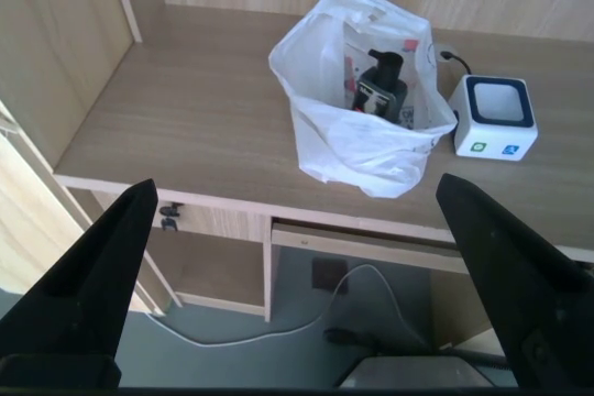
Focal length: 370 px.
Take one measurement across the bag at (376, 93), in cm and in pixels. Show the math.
True size ~ 22.1 cm
Endpoints: (291, 117), (436, 77)
Apparent size = sqrt((436 - 291)**2 + (117 - 77)**2) = 150 px
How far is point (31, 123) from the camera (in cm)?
46.6
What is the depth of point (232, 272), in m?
1.046
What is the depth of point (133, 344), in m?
1.055
